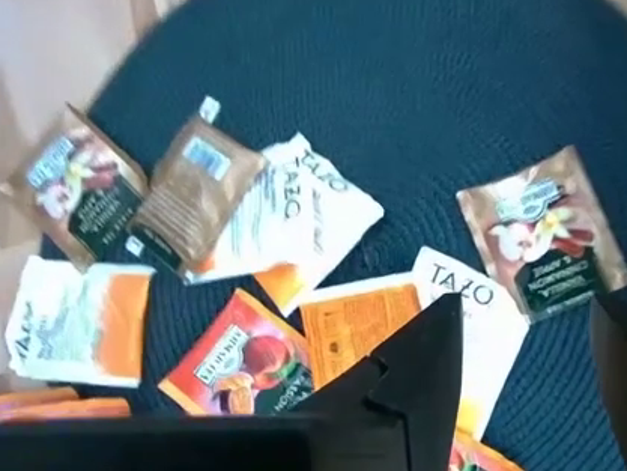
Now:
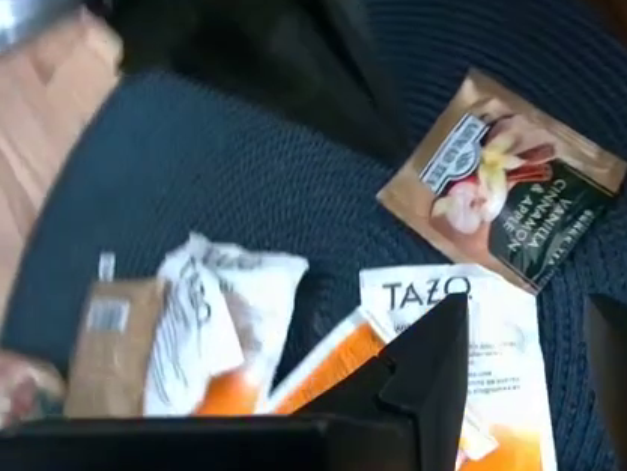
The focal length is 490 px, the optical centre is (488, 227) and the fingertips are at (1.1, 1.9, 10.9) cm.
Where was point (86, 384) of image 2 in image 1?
[168, 200]
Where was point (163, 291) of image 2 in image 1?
[262, 167]
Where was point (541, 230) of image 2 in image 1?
[555, 287]
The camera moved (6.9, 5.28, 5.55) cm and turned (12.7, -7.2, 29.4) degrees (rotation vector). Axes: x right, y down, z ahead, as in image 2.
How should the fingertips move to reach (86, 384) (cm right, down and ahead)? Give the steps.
Same point in image 1: (168, 200)
Lens distortion: small
Without the rotation = (168, 200) rotated by (-12.7, 7.2, -29.4) degrees = (289, 446)
Disparity in x = 289 − 86 = 203 px
Pixels from centre = 289 − 488 = -199 px
Depth = (focal length × move right − pixels from centre × move ahead) ÷ disparity = (490 × 6.9 − (-199) × 5.55) ÷ 203 = (3381 − (-1104.45)) ÷ 203 = 4485.45 ÷ 203 = 22.1 cm
Right of the camera ≈ -18.4 cm
Down from the camera ≈ 7.2 cm
Offset = (right, down, depth) − fingertips = (-18.4, 7.2, 22.1) − (1.1, 1.9, 10.9) = (-19.5, 5.3, 11.2) cm
Between the fingers? no
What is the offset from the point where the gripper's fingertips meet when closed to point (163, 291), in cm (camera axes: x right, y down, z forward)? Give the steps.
Same point in image 1: (262, 167)
Lens distortion: small
Without the rotation = (262, 167) rotated by (-12.7, 7.2, -29.4) degrees = (353, 372)
Disparity in x = 353 − 163 = 190 px
Pixels from centre = 353 − 488 = -135 px
Depth = (focal length × move right − pixels from centre × move ahead) ÷ disparity = (490 × 6.9 − (-135) × 5.55) ÷ 190 = (3381 − (-749.25)) ÷ 190 = 4130.25 ÷ 190 = 21.7 cm
Right of the camera ≈ -14.6 cm
Down from the camera ≈ 2.9 cm
Offset = (right, down, depth) − fingertips = (-14.6, 2.9, 21.7) − (1.1, 1.9, 10.9) = (-15.7, 1.0, 10.8) cm
Between the fingers? no
